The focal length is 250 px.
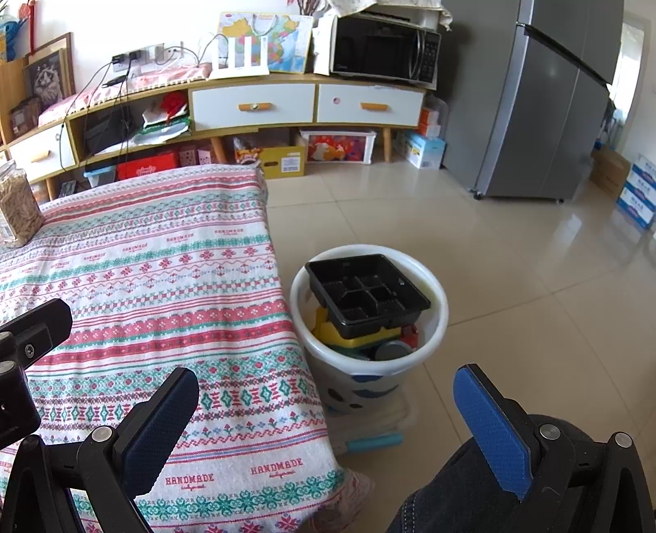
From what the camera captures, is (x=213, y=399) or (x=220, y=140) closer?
(x=213, y=399)

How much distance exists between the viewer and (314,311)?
1.175 ft

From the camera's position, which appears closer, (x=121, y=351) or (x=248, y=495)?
(x=248, y=495)

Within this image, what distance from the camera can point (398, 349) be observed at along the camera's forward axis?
0.35 meters

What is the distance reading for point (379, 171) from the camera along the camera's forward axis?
1298 mm

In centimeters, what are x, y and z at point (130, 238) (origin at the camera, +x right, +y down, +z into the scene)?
(-29.1, -5.0, 35.5)

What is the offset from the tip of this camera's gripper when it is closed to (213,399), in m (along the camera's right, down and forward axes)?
(-0.100, 0.076, 0.093)

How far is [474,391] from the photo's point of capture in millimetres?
82

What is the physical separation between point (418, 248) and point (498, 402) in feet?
2.96

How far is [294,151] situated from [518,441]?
1.21 meters

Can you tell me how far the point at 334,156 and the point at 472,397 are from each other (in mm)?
1358

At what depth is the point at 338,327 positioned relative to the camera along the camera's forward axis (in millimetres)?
294

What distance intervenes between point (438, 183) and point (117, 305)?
4.571 feet

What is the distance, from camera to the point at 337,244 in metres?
0.89

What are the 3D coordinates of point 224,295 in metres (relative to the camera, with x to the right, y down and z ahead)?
(-0.116, 0.026, 0.314)

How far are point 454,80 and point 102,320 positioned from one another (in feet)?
5.04

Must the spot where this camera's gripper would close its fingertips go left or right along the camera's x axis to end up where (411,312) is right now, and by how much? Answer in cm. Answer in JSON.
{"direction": "right", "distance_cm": 9.6}

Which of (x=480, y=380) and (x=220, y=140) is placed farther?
(x=220, y=140)

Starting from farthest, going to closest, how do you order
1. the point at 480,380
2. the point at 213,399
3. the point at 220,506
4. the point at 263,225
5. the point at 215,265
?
the point at 263,225
the point at 215,265
the point at 213,399
the point at 220,506
the point at 480,380

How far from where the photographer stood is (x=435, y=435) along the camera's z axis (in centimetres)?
49.9

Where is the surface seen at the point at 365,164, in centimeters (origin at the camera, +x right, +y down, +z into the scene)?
(19.4, -53.4, 134.4)

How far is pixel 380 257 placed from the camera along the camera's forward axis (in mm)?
395

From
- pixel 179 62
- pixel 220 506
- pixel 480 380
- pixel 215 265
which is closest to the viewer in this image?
pixel 480 380

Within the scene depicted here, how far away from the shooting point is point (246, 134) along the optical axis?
43.34 inches

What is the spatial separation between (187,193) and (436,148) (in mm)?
1293

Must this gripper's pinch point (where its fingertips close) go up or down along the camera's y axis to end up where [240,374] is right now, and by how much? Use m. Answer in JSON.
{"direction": "down", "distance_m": 0.059}

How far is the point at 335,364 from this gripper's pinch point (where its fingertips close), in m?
0.16
